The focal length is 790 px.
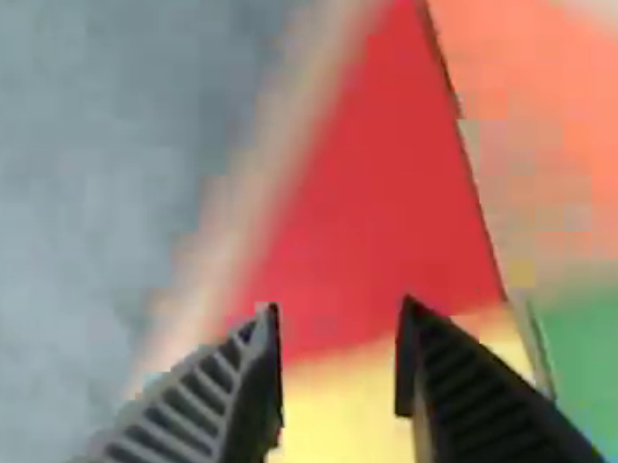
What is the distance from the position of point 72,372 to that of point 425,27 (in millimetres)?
109

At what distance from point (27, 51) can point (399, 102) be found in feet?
0.28

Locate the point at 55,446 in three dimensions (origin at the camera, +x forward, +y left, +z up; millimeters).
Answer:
(186, 58, -49)

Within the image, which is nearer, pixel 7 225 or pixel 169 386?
pixel 169 386

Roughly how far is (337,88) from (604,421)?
85 mm

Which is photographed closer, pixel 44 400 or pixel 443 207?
pixel 443 207

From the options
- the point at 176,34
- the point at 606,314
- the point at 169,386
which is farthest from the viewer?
the point at 176,34

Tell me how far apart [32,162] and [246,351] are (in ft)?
0.31

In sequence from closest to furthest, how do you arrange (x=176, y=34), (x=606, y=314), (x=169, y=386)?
(x=169, y=386), (x=606, y=314), (x=176, y=34)

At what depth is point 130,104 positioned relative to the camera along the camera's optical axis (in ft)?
0.58

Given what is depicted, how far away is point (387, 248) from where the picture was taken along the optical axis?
0.16 meters

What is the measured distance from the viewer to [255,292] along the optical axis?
0.17 m

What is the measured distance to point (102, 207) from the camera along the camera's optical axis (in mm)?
180

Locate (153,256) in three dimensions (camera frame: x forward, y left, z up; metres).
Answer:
(0.178, 0.034, -0.006)

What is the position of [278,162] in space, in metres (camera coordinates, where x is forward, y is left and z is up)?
(0.169, 0.006, 0.015)

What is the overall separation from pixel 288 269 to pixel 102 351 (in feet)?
0.16

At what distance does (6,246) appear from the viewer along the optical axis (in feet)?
0.61

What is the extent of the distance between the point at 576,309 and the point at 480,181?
0.03 m

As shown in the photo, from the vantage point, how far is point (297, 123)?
16.7cm

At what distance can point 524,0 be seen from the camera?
0.15 metres

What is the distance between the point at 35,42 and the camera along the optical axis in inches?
7.10

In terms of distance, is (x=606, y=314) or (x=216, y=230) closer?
(x=606, y=314)

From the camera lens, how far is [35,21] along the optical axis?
0.18 metres
